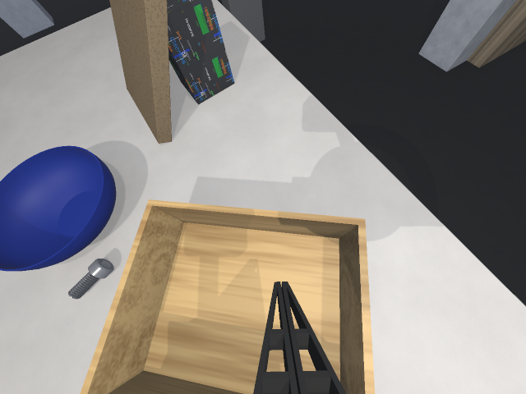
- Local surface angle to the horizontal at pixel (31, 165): 84 degrees
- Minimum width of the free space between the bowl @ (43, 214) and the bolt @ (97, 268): 15 mm
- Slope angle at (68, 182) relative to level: 34 degrees
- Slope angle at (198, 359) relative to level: 0 degrees
